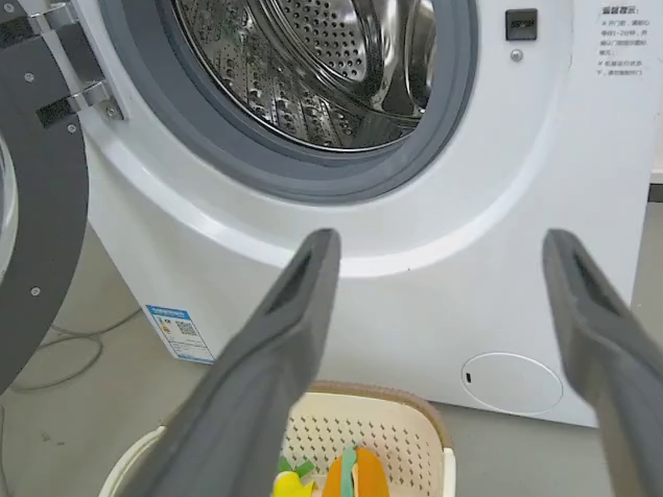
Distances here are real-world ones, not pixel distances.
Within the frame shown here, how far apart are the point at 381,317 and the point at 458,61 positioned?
0.297 metres

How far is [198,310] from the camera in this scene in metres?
0.702

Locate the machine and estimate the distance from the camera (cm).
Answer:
(394, 263), 51.8 cm

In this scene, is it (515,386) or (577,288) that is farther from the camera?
(515,386)

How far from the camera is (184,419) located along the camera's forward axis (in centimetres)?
7.4

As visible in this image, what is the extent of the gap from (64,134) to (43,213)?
0.075 metres

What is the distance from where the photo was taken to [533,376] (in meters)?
0.535

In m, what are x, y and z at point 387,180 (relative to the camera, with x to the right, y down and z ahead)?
(0.051, -0.063, 0.468)

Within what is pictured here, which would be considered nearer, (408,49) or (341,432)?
(341,432)

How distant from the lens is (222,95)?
23.00 inches

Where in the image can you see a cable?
(100, 349)

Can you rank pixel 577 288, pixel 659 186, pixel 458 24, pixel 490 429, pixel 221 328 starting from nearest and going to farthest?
pixel 577 288, pixel 458 24, pixel 490 429, pixel 221 328, pixel 659 186

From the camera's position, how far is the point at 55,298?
1.749ft

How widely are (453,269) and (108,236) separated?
428mm

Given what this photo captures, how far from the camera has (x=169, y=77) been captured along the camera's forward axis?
527 millimetres

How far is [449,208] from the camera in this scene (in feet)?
1.507

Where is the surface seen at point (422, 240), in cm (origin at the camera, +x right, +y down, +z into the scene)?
(8.8, -0.8, 49.4)

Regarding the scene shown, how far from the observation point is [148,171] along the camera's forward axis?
594 millimetres

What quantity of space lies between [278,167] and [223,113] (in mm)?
93
